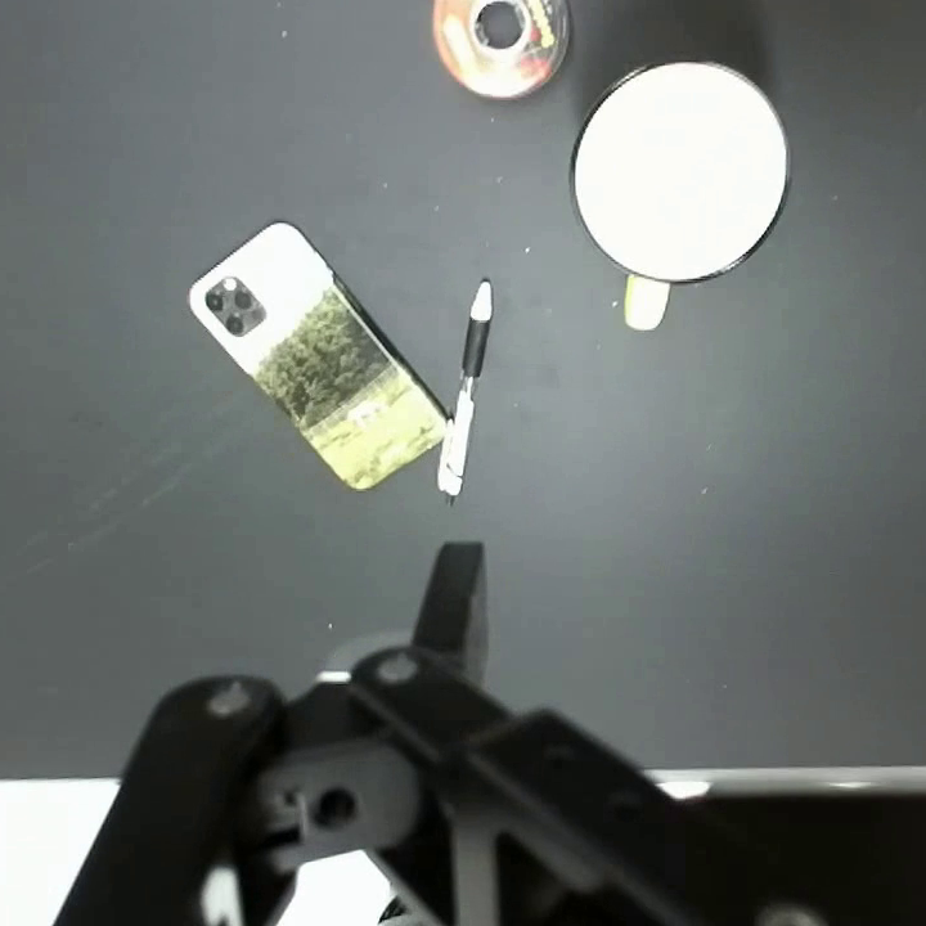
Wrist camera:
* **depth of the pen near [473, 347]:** 53.1 cm
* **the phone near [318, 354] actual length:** 15.0 cm
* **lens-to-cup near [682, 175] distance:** 41.2 cm
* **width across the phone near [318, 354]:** 7.5 cm
